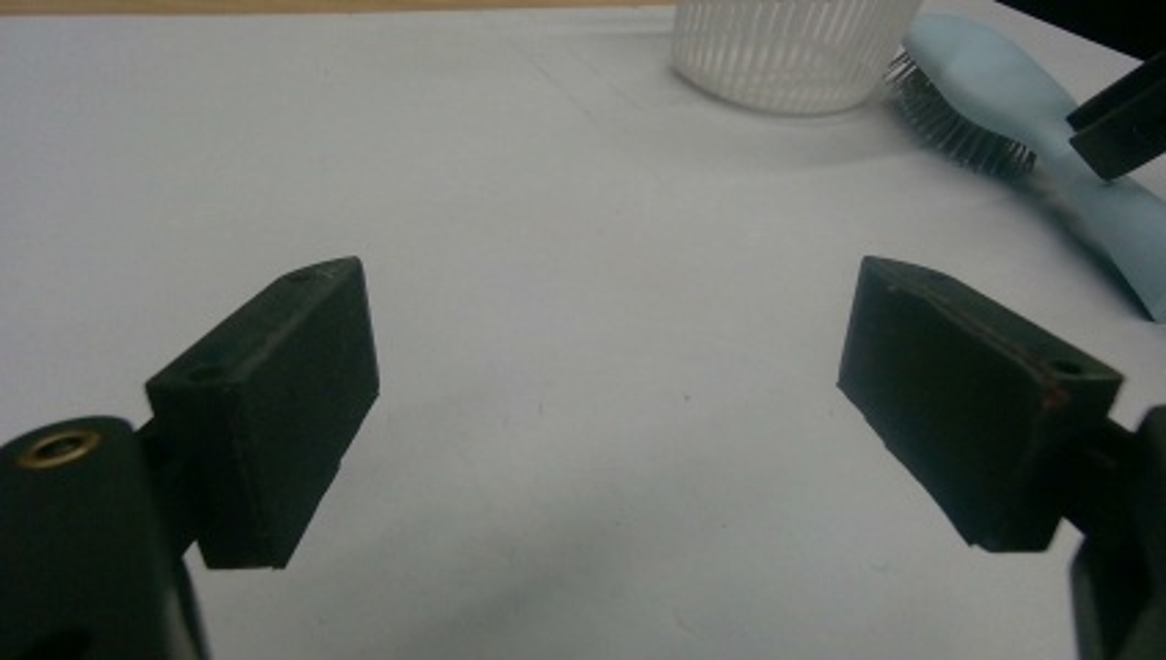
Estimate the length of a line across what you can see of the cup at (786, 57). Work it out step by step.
True span ≈ 12.1 cm
Edges: (672, 57), (892, 57)
Span in pixels = 892 − 672 = 220 px
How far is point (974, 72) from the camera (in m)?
0.30
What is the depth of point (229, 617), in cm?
11.3
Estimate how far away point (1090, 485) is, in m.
0.07
